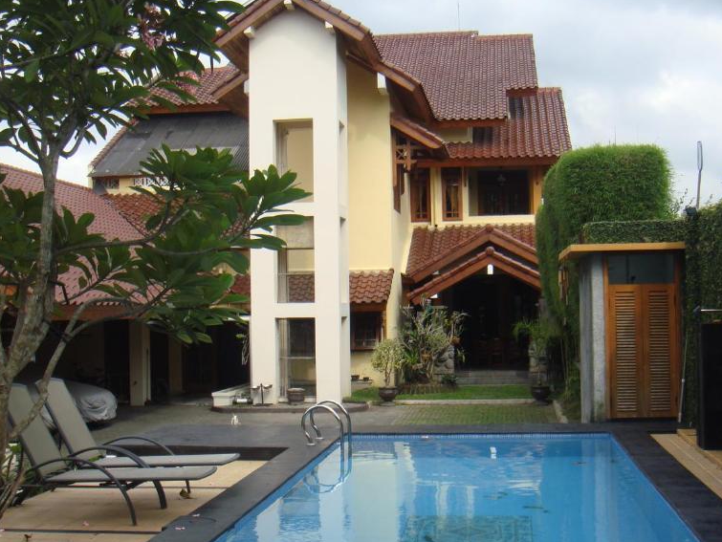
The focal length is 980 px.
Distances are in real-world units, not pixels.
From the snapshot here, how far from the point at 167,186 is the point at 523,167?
21.3 meters

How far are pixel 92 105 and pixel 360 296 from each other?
15.1 meters

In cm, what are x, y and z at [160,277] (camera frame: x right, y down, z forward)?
(-151, 5, 738)

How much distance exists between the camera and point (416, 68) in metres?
31.1

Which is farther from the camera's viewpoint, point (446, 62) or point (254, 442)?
point (446, 62)

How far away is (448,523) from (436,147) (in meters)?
15.7

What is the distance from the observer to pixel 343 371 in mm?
20502

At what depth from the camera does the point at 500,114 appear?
27031mm

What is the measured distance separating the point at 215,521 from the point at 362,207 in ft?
49.4

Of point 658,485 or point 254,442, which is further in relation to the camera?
point 254,442

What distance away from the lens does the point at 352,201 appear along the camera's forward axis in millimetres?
23038

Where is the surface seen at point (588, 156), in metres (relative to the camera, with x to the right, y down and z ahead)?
(3.58, -1.81, 15.37)

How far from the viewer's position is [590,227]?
46.3 ft

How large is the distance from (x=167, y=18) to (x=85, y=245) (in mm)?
1774

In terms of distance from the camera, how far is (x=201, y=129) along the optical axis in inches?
1120

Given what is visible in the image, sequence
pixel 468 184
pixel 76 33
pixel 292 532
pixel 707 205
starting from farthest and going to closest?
pixel 468 184
pixel 707 205
pixel 292 532
pixel 76 33

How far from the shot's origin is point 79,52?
722cm

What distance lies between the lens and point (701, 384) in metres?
11.3

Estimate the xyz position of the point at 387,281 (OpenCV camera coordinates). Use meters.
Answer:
(0.62, 0.24, 22.39)

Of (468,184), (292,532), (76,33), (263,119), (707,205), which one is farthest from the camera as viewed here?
(468,184)

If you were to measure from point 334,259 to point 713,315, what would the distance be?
375 inches

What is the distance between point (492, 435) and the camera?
1419cm

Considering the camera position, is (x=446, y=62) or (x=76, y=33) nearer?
(x=76, y=33)
